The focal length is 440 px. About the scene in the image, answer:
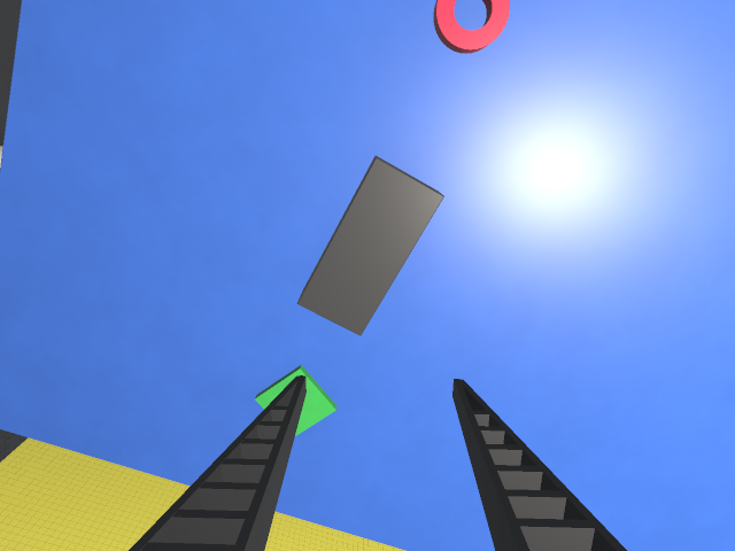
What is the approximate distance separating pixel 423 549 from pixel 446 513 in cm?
6.4

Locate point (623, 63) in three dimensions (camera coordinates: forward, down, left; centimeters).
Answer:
(39.9, -19.1, -23.0)

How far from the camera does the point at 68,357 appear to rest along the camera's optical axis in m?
0.49

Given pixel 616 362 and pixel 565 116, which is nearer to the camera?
pixel 565 116

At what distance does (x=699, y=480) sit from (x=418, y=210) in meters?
0.49

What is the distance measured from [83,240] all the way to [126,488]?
16.82 inches

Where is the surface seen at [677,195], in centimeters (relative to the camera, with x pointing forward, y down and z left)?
(43.4, -7.8, -30.4)

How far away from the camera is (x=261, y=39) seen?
0.40 m

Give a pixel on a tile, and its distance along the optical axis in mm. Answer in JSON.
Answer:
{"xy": [314, 401], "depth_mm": 496}

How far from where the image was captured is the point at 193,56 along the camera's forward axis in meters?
0.40

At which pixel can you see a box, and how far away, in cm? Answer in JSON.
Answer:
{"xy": [370, 246], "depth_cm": 40.8}

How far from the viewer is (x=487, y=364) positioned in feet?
1.61

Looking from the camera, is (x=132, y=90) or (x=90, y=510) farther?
(x=90, y=510)

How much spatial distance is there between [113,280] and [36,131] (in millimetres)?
156

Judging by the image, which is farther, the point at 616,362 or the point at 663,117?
the point at 616,362

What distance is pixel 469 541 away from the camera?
1.861ft

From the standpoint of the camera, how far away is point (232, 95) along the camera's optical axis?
0.41 meters

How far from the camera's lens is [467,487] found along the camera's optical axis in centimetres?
54.2

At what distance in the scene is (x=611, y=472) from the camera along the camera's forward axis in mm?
534
